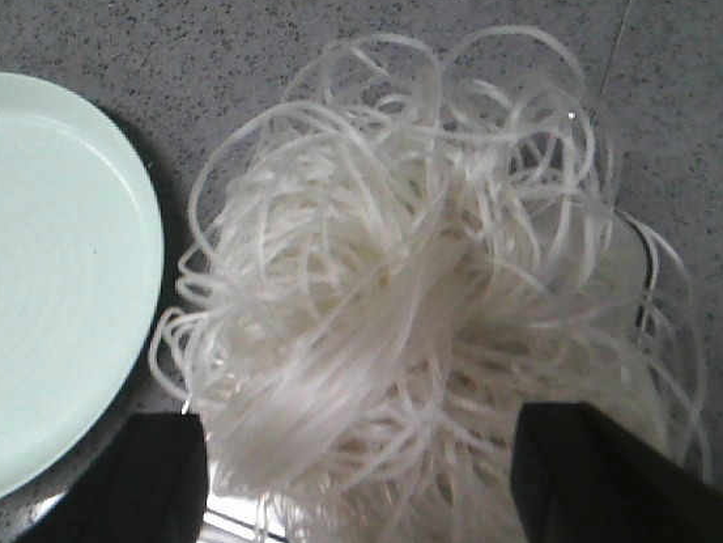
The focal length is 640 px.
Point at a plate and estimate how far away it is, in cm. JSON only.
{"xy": [49, 237], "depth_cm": 27.3}
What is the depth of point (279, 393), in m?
0.164
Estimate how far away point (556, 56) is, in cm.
28.9
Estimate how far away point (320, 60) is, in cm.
29.3
